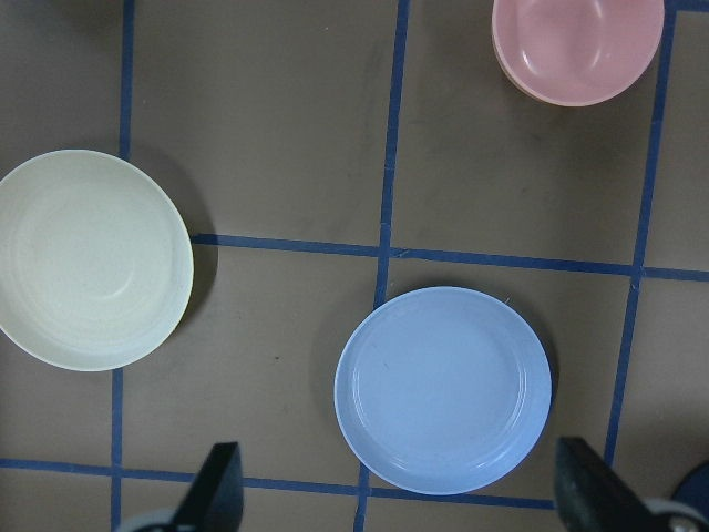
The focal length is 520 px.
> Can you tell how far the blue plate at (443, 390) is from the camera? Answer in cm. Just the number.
49.4
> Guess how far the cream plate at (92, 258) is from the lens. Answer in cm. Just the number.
47.8
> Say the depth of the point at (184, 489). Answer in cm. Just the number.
51.2
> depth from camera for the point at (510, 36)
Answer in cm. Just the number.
44.2
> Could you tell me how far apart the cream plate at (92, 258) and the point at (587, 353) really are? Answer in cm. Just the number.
47.4
